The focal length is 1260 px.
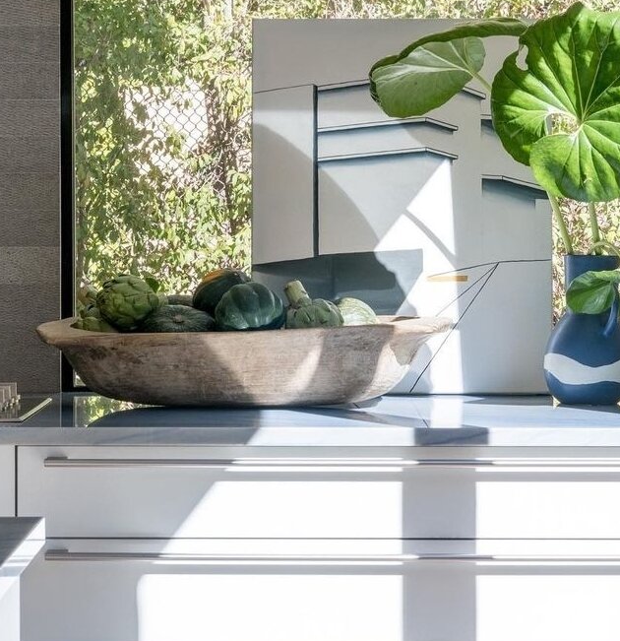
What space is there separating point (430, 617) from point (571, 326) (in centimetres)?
69

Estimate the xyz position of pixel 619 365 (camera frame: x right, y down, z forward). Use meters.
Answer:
(0.64, 0.09, 2.64)

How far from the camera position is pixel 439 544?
2342 millimetres

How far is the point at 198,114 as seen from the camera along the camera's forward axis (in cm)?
303

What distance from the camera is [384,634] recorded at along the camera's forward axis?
233 centimetres

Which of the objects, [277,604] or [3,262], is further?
[3,262]

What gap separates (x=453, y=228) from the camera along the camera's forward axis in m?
2.98

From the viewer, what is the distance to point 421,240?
2.98 m

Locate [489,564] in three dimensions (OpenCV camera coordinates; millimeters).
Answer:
(330, 448, 2332)

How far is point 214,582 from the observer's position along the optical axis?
2.32 m

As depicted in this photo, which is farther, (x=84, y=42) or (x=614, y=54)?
(x=84, y=42)

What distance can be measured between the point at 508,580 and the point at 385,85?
106 cm

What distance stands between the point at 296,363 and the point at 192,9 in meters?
1.02

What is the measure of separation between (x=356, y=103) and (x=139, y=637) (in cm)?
134

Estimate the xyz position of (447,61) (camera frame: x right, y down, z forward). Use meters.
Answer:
(0.29, -0.56, 2.71)

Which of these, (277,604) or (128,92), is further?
(128,92)

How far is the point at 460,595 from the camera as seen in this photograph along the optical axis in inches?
92.1

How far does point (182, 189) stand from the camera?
3.04 m

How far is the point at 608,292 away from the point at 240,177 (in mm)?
945

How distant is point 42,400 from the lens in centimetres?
276

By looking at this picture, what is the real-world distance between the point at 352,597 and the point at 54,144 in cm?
133
